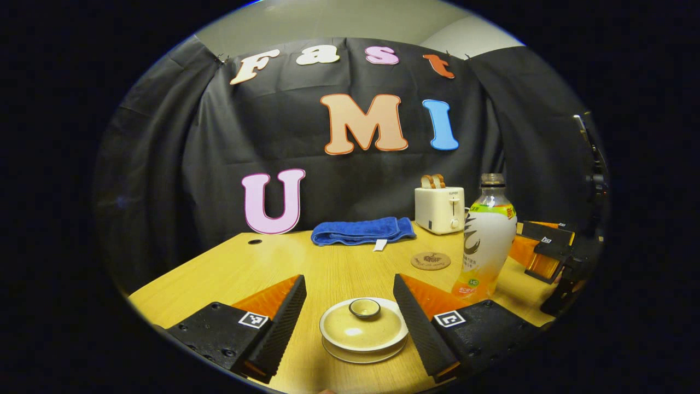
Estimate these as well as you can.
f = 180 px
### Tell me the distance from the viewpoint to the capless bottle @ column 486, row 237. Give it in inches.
4.5 in from the camera.

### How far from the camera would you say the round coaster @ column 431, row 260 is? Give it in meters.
Approximately 0.333 m.

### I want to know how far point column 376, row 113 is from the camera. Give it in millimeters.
699 mm from the camera.

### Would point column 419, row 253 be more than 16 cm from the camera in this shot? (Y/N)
Y.

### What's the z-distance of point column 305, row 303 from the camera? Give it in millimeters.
225 mm from the camera.

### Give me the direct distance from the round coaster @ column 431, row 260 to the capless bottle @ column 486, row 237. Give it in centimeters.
About 25.3 cm, straight-line.

